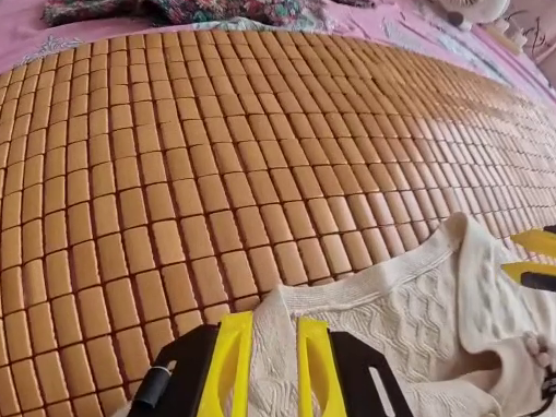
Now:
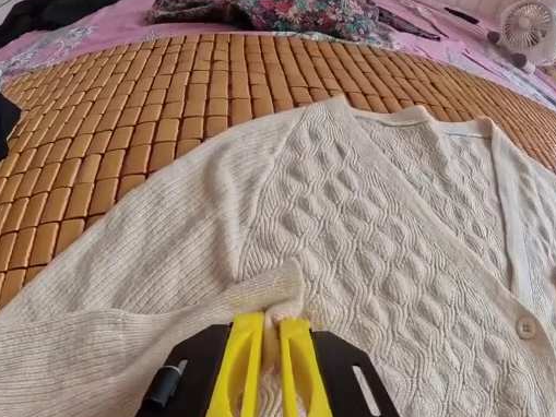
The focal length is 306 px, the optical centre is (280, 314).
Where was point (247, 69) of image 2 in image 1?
[173, 93]
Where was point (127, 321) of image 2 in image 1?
out of view
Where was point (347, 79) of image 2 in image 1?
[286, 91]
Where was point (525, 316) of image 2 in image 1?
[462, 355]
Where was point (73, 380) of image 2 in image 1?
out of view
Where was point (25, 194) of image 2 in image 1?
out of view
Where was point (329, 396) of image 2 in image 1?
moved
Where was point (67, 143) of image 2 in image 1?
out of view
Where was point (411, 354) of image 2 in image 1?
out of view
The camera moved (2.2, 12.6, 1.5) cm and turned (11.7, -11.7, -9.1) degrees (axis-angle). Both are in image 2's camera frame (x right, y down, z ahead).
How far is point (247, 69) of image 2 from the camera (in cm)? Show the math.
In image 1: (173, 93)
Lens distortion: too large to triangulate
Estimated depth ≈ 32.7 cm
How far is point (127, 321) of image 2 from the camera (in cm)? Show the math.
In image 1: out of view, so can't triangulate
Estimated depth ≈ 17.8 cm
